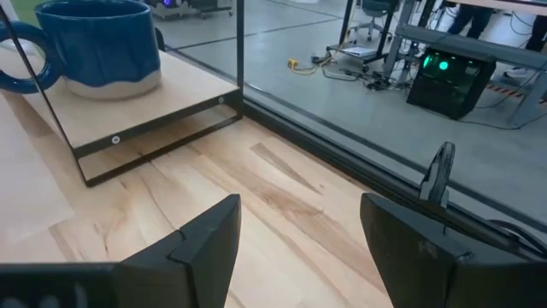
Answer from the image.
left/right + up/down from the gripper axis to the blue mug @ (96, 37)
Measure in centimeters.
In gripper coordinates, pointing the fingers straight at the blue mug @ (96, 37) calls for a shift of 18.6 centimeters to the left and 6.9 centimeters up.
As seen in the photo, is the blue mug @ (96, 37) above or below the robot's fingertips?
The blue mug @ (96, 37) appears above the robot's fingertips in the photo.
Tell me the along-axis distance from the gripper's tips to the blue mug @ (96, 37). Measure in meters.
It's 0.197 meters.
